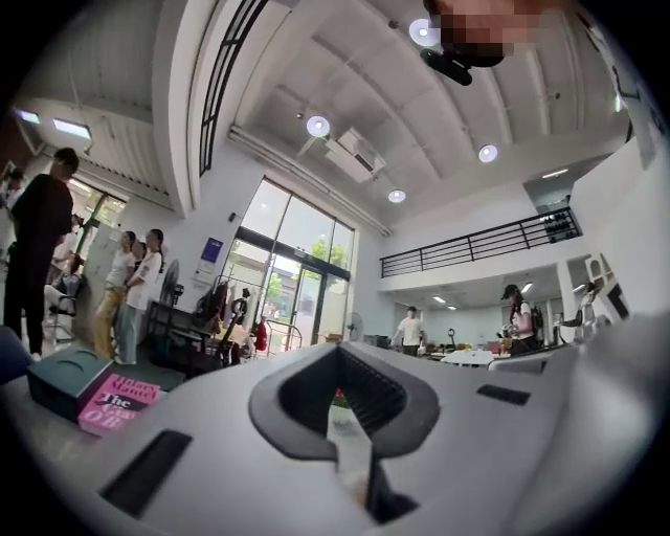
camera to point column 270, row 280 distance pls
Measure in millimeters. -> 3423 millimeters
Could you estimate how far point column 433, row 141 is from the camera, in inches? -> 129.9 inches
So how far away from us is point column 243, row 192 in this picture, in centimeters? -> 306.9 centimeters
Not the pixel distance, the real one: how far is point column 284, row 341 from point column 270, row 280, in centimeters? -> 147.5 centimeters
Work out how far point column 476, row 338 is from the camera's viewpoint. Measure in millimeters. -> 4553 millimeters
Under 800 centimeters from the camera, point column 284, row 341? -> yes
